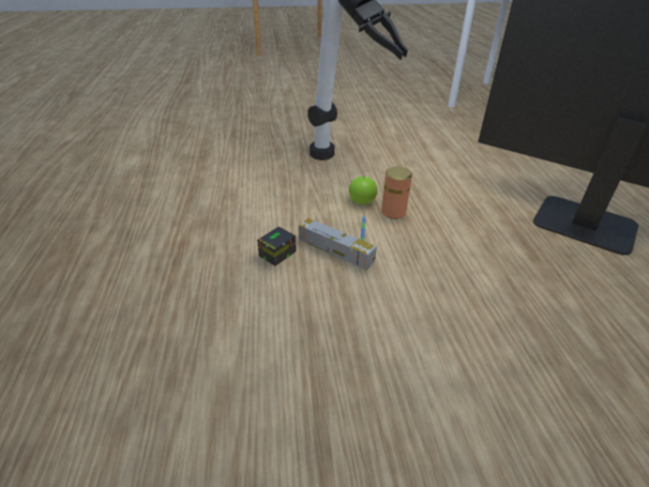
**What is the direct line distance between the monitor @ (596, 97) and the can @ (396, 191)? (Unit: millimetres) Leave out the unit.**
476

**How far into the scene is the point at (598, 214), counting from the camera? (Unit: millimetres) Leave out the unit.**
1043

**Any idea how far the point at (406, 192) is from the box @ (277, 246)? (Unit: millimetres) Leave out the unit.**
358

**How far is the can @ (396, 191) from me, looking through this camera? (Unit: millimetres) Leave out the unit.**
1058

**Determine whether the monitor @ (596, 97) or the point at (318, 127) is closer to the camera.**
monitor @ (596, 97)

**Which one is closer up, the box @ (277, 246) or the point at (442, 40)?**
box @ (277, 246)

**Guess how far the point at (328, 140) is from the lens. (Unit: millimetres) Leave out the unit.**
1346

